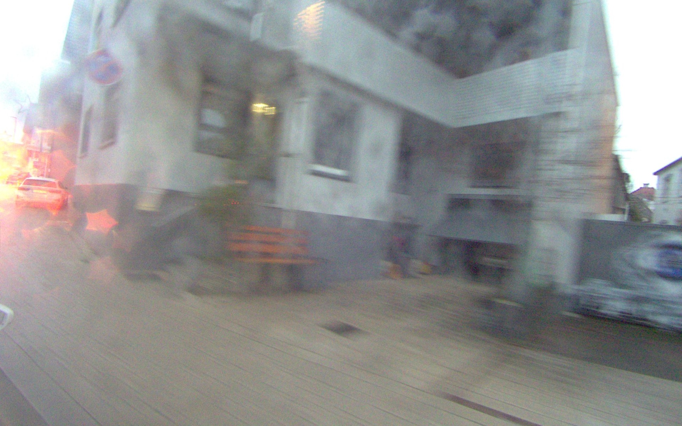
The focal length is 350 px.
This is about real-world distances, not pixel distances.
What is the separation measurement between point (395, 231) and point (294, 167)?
4823mm

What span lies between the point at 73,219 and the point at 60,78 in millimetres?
6449

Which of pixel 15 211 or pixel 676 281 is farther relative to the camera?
pixel 15 211

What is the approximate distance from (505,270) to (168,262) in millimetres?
8242

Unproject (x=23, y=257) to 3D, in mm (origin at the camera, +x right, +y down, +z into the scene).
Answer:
(-5745, 606, 6323)

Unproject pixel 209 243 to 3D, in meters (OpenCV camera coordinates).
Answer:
(-2.07, 0.31, 5.46)

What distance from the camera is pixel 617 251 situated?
24.2ft

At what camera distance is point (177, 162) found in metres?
6.53

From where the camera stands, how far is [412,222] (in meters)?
10.6

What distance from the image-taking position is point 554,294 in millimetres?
6174

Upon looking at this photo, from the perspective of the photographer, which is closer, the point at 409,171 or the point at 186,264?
the point at 186,264

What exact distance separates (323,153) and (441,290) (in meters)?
3.76

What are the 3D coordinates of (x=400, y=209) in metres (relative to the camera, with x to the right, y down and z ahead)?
(1.69, -0.36, 10.33)

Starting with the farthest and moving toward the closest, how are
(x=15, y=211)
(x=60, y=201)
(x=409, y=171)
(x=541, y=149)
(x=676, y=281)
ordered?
(x=60, y=201)
(x=15, y=211)
(x=409, y=171)
(x=676, y=281)
(x=541, y=149)

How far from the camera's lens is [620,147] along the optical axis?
3.87 m

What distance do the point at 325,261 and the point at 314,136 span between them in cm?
227

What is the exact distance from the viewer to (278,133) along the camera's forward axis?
616 centimetres

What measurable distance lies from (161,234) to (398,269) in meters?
5.00

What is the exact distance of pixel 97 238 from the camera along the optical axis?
719 centimetres

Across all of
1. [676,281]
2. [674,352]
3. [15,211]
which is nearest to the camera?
[674,352]

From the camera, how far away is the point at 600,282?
7509 millimetres

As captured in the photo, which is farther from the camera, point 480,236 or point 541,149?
point 480,236

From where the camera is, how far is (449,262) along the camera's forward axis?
416 inches
